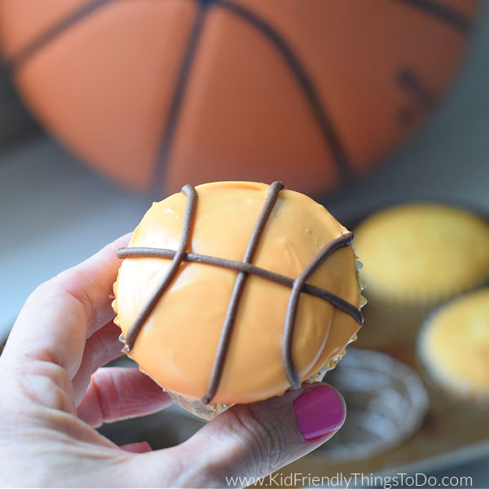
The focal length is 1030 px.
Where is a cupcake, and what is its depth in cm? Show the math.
Pixel: (235, 294)
Opposite edges: (116, 321), (355, 265)
Span in the image = sqrt((355 - 116)^2 + (321 - 265)^2) = 245 px
Real span ≈ 6.8 cm
Distance = focal length * real span / span in the image = 1030 * 6.8 / 245 = 28.6 cm
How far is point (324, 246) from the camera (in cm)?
29.0
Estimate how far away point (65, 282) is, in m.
0.324
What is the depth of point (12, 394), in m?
0.282
